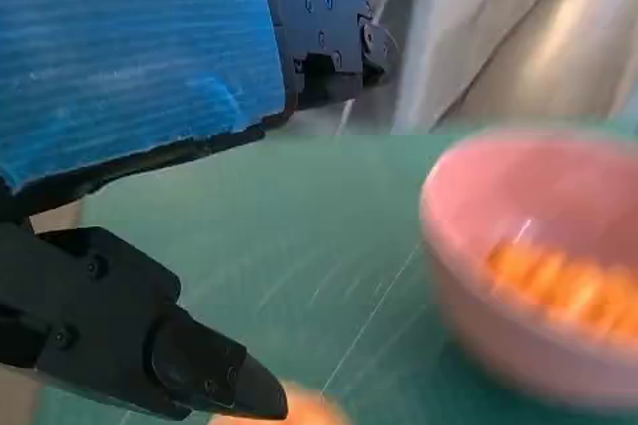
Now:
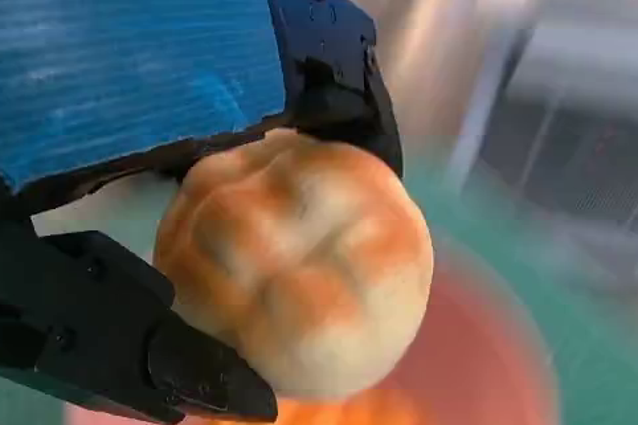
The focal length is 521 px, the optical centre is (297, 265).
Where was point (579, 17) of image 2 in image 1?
out of view
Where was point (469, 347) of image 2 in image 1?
out of view
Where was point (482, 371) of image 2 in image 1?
out of view
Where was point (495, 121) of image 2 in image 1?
out of view
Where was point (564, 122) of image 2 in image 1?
out of view
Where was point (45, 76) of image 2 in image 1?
on the gripper
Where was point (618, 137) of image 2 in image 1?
out of view
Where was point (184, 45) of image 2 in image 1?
on the gripper
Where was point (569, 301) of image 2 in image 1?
out of view
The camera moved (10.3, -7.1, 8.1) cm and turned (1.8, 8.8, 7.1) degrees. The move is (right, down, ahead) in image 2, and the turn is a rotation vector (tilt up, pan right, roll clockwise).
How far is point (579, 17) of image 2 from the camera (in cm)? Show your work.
Same point in image 1: out of view, so can't triangulate
Depth ≈ 85.1 cm
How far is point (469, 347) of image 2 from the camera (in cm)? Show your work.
Same point in image 1: out of view, so can't triangulate
Depth ≈ 25.5 cm
